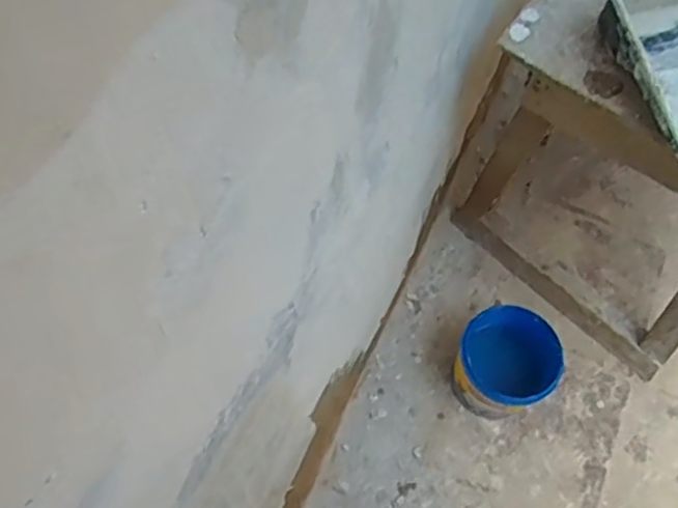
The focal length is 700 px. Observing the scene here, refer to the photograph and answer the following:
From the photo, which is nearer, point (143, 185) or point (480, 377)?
point (143, 185)

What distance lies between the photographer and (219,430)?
60.8cm

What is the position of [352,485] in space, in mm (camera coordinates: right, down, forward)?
(24, 395, 1199)

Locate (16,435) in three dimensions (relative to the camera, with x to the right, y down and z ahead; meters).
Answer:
(-0.150, 0.084, 0.326)

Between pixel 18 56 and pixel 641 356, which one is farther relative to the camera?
pixel 641 356

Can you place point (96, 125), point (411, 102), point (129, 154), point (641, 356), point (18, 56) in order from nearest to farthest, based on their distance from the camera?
point (18, 56)
point (96, 125)
point (129, 154)
point (411, 102)
point (641, 356)

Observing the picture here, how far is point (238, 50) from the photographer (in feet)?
1.28

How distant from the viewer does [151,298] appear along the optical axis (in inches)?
15.75

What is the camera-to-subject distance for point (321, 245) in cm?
69.0

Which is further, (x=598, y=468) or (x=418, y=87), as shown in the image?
(x=598, y=468)

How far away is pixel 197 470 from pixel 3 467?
280 millimetres

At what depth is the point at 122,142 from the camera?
31.8 centimetres

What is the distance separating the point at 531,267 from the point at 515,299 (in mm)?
69

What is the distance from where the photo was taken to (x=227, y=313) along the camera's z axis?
20.82 inches

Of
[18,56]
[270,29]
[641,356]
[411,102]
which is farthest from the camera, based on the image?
[641,356]

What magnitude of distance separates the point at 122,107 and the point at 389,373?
104.4 cm

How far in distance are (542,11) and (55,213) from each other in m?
0.87

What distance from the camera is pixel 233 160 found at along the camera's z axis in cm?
43.5

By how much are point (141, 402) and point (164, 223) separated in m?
0.12

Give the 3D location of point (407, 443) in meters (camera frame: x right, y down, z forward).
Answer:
(0.121, 0.332, 1.234)

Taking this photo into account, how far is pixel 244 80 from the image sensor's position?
1.341ft

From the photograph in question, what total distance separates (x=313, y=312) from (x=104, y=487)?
0.36 m

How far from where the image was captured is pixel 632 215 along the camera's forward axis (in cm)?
150.6
